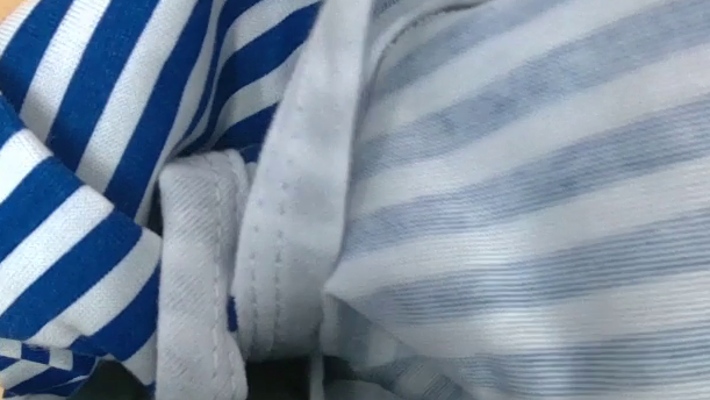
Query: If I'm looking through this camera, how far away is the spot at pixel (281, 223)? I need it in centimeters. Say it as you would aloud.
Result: ten centimetres
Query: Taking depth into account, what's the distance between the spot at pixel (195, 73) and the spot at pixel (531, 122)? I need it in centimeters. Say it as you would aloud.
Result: five centimetres
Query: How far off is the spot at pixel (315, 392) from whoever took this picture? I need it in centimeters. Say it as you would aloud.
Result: eleven centimetres
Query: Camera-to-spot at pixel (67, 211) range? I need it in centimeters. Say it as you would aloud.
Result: nine centimetres
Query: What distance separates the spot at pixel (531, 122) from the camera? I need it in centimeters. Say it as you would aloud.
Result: eleven centimetres
